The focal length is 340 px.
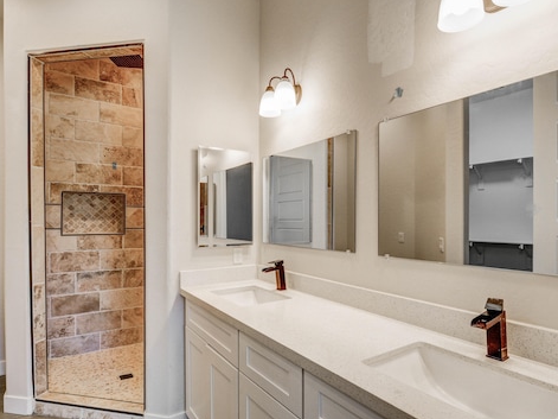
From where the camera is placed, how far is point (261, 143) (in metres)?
2.40

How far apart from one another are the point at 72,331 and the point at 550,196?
137 inches

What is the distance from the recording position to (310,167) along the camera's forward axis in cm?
193

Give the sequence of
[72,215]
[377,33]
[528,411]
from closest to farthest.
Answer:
1. [528,411]
2. [377,33]
3. [72,215]

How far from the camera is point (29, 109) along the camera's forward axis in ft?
7.20

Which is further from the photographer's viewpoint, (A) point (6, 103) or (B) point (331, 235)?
(A) point (6, 103)

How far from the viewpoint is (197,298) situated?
1798 mm

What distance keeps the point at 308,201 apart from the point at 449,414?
1.34 meters

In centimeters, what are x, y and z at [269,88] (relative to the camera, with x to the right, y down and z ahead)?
(-6, -75, 212)

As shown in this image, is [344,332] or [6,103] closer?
[344,332]

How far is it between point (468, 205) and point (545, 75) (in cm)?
44

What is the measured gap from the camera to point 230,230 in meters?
2.26

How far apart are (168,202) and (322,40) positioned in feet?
4.17

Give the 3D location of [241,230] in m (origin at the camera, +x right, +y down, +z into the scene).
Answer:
(-0.26, 0.15, 2.30)

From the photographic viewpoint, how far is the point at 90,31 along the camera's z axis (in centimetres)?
214

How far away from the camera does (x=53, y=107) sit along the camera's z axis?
289 centimetres

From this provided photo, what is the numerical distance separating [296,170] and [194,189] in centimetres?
65

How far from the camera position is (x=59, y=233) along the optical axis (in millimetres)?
2923

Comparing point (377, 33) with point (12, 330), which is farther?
point (12, 330)

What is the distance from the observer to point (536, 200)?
3.40 feet

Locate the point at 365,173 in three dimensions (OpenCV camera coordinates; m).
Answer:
(0.41, -0.17, 1.62)

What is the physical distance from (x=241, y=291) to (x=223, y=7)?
6.07 feet

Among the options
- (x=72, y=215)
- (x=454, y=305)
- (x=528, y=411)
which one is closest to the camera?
(x=528, y=411)
